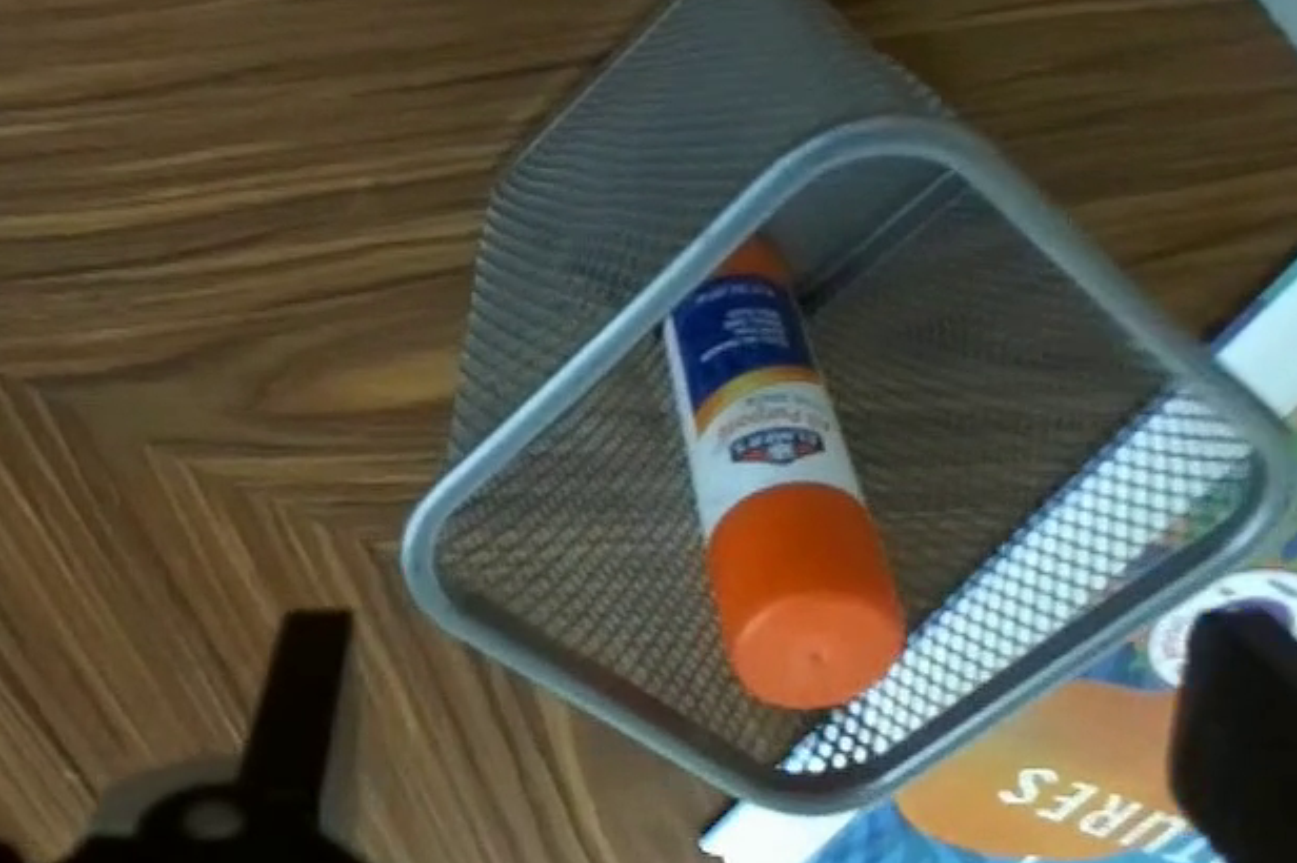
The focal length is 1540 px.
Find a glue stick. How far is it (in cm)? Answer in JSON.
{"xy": [811, 613], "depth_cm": 23.2}
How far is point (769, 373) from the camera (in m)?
0.269
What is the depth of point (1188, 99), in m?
0.293
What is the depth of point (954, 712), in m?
0.243
